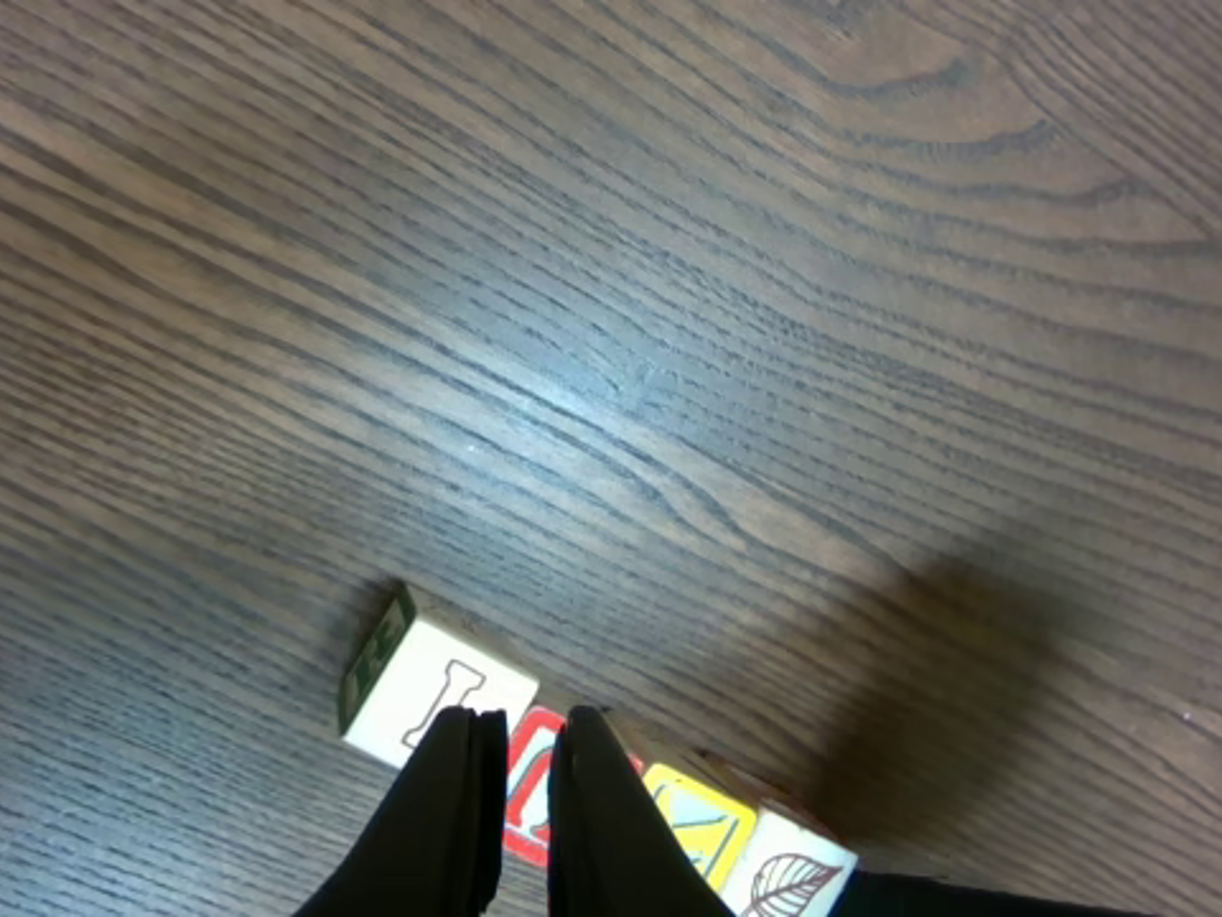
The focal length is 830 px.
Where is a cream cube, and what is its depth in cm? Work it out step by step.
Position in the image: (431, 666)
Edges: (393, 763), (474, 628)
Size in the image = √((474 − 393)² + (763 − 628)²) = 157 px
True size ≈ 3.1 cm
Distance = focal length × true size / size in the image = 830 × 3.1 / 157 = 16.4 cm
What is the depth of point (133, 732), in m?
0.182
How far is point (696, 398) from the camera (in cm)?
20.3
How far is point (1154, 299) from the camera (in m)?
0.229
